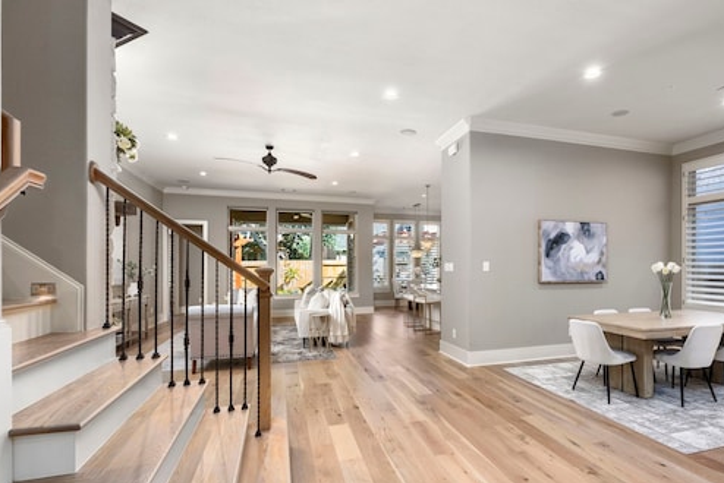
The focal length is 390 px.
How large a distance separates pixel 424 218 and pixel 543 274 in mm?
7548

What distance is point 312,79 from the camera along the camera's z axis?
400cm

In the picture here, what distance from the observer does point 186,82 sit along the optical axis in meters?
4.19

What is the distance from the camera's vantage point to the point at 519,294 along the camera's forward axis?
499 centimetres

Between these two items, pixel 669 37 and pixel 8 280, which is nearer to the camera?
pixel 8 280

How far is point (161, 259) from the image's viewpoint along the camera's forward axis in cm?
907

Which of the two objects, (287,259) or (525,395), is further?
(287,259)

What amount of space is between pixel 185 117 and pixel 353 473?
15.0 ft

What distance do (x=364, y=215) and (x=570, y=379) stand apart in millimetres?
7438

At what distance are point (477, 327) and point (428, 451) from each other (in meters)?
2.48

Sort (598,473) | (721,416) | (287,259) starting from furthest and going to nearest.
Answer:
(287,259), (721,416), (598,473)

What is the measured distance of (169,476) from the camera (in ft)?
5.92

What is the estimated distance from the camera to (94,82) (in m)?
2.55

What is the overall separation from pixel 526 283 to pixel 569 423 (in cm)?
237

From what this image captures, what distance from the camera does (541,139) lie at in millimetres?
5200

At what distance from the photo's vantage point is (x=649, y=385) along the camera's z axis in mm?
3407

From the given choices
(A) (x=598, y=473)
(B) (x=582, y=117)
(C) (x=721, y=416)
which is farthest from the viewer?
(B) (x=582, y=117)

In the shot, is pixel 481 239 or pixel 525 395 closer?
pixel 525 395

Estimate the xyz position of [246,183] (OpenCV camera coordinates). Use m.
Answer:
(-2.46, -1.24, 8.97)

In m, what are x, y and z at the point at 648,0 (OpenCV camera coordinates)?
(2.01, -1.68, 2.61)

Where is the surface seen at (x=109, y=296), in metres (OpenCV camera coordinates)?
(-1.56, 0.36, 2.61)

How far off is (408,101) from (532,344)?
351 centimetres

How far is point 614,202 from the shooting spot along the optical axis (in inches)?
213
